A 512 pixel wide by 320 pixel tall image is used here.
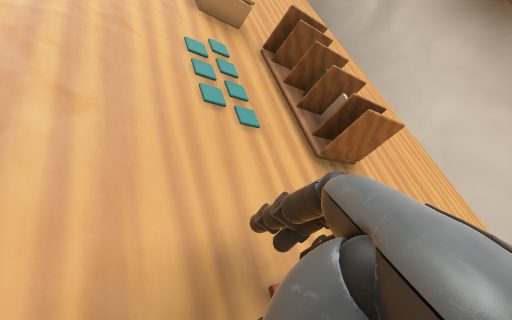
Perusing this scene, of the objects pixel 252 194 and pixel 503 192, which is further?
pixel 503 192

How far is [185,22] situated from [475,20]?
5.934ft

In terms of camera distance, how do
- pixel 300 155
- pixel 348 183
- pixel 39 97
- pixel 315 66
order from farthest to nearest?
pixel 315 66, pixel 300 155, pixel 39 97, pixel 348 183

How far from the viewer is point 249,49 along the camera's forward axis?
1.716 feet

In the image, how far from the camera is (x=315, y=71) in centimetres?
48.6

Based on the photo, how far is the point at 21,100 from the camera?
205mm

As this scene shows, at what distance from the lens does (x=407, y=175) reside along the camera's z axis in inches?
23.75

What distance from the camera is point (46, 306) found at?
0.145 meters

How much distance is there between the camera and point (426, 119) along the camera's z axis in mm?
1689

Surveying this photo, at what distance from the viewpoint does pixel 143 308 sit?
0.169 metres

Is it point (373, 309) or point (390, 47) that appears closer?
point (373, 309)

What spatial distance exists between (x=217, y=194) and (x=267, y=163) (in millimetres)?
94

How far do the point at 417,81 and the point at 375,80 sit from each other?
0.283m

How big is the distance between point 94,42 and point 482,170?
1.780m

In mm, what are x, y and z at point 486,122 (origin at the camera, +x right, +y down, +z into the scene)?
(1195, -194, 1466)

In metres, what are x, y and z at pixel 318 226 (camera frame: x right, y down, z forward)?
(0.042, 0.045, 0.190)

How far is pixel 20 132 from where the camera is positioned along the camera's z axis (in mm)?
191

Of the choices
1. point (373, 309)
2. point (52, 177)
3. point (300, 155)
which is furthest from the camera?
point (300, 155)

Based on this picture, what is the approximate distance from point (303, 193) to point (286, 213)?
20 millimetres

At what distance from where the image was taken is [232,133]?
0.331 metres

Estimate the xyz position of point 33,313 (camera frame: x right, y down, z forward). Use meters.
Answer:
(-0.111, 0.076, 0.141)

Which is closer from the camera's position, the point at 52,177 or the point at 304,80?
the point at 52,177

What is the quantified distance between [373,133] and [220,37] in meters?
0.295
